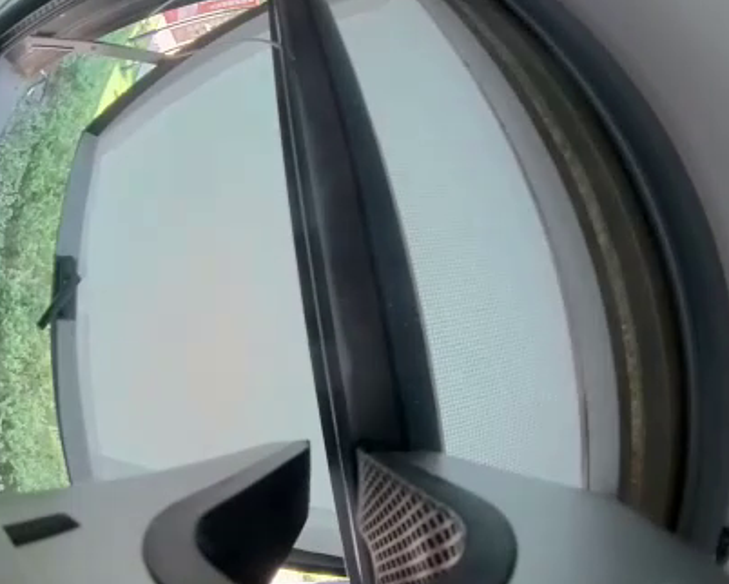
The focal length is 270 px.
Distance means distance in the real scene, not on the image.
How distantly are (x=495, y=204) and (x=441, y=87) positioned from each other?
16.5 cm

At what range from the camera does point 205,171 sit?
333 mm

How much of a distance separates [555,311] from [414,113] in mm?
259

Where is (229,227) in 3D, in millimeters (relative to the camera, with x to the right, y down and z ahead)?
(-165, -82, 310)

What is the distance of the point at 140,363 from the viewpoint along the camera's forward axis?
30.7cm

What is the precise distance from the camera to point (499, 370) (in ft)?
0.769

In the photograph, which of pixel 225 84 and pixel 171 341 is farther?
pixel 225 84

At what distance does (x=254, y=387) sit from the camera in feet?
0.892

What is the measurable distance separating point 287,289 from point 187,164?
0.271m

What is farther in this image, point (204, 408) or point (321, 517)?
point (204, 408)

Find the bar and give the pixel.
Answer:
(321, 214)

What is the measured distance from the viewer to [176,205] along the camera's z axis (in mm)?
334

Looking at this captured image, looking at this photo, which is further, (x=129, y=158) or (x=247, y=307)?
(x=129, y=158)

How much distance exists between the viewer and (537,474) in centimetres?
20.8

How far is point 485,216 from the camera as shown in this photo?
10.22 inches

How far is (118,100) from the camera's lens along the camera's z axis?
389 millimetres

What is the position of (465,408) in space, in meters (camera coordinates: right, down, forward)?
(0.094, 0.106, 0.234)

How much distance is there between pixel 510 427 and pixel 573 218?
18.9 centimetres
